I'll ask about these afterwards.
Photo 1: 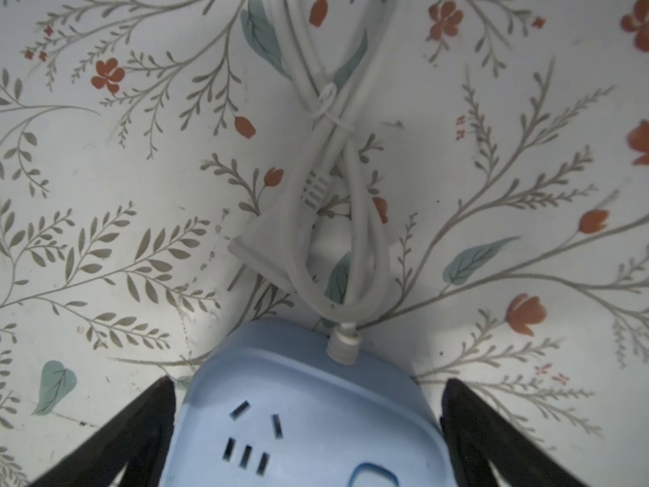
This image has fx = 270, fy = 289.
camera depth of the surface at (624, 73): 10.4 cm
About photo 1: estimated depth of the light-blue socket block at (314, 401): 9.0 cm
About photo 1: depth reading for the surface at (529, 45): 10.4 cm
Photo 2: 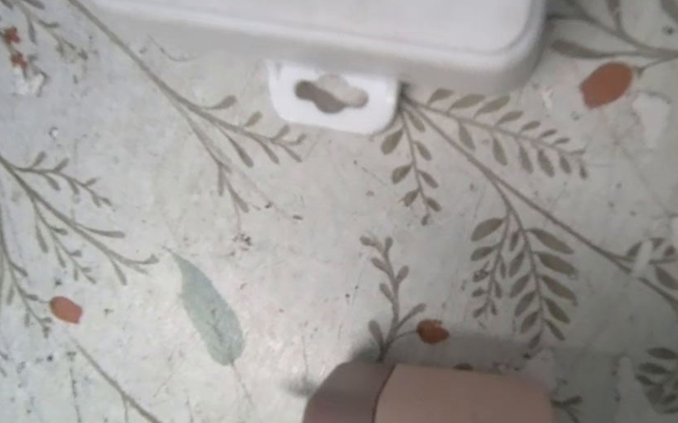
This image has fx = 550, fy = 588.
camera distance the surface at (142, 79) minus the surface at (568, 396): 2.6 cm
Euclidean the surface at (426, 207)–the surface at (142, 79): 6.8 cm
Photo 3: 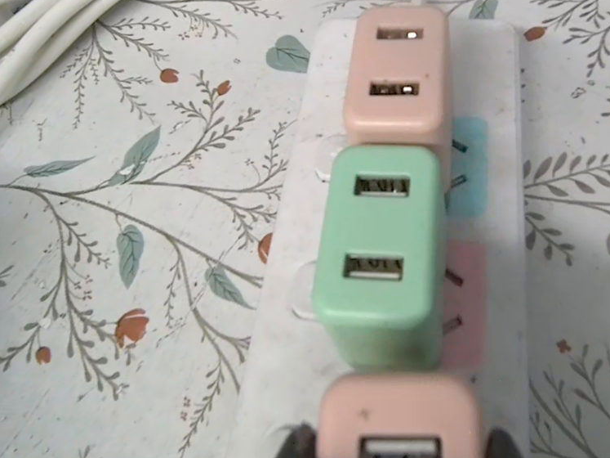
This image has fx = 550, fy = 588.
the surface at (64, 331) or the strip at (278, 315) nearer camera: the strip at (278, 315)
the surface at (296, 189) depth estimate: 18.2 cm
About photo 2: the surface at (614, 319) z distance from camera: 10.6 cm
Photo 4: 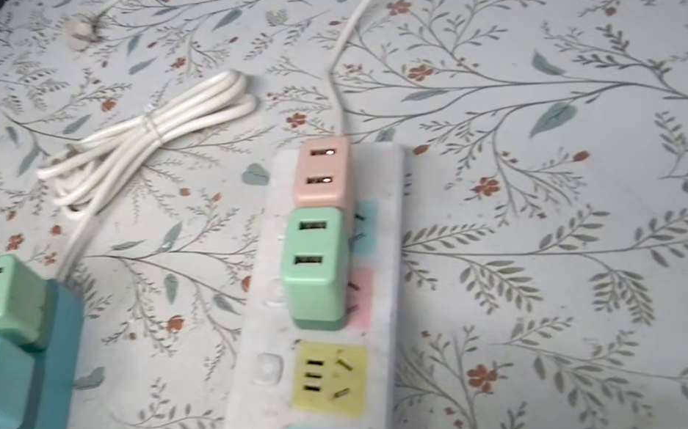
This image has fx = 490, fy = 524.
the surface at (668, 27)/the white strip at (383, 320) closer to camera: the white strip at (383, 320)
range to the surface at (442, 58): 40.9 cm
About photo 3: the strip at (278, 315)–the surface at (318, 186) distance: 4.0 cm
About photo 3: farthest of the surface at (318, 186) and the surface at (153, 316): the surface at (153, 316)
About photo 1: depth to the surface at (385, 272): 10.8 cm
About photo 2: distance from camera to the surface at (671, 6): 10.1 cm
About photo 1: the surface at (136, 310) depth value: 12.2 cm
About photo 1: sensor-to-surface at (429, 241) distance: 11.3 cm
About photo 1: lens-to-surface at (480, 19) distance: 10.4 cm
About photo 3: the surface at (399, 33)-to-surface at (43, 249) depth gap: 9.2 cm
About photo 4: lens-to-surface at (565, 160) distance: 34.4 cm
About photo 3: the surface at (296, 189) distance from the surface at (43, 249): 10.9 cm
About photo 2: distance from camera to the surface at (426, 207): 11.8 cm
